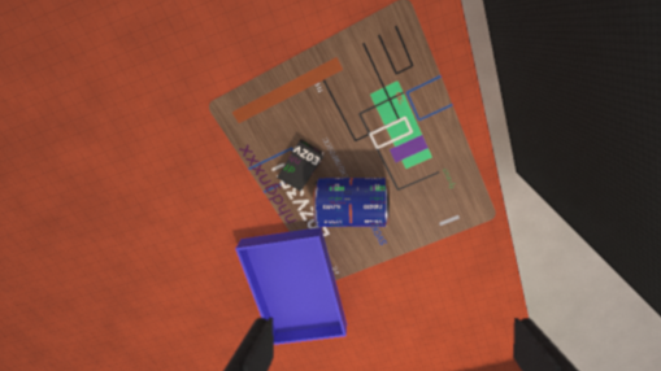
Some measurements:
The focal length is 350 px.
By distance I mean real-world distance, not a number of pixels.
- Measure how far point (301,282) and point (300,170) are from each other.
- around 8.8 inches
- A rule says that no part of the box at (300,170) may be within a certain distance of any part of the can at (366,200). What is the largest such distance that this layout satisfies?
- around 0.5 inches
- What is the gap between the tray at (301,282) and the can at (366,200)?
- around 1.2 inches
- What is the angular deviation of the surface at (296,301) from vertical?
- around 90°
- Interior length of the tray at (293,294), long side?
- around 8.3 inches
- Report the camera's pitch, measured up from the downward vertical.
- around 26°
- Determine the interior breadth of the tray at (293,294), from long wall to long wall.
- around 5.3 inches
